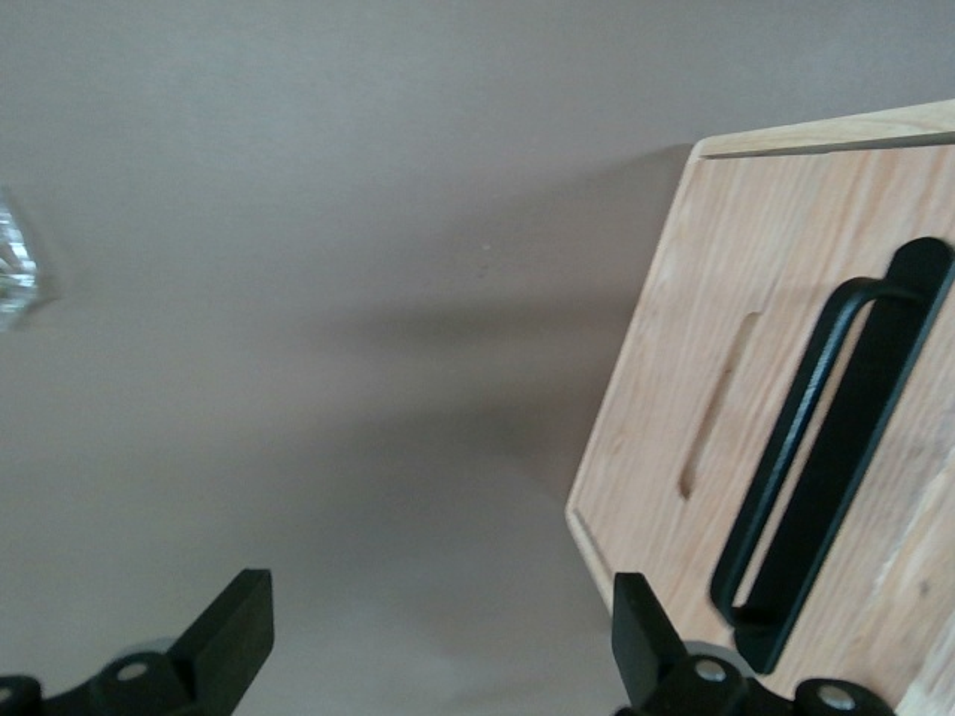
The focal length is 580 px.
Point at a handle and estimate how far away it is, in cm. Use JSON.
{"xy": [910, 294], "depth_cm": 22.2}
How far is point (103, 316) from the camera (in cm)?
42.2
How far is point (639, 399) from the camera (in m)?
0.441
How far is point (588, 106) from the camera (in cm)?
42.8
